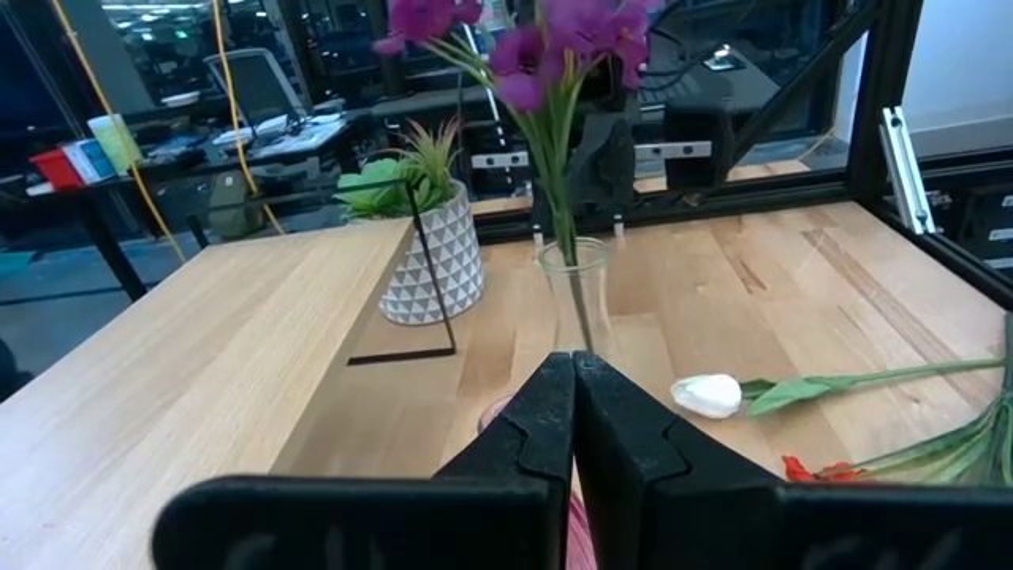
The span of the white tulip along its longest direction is 4.7 centimeters.
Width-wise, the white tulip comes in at 2.9 centimeters.
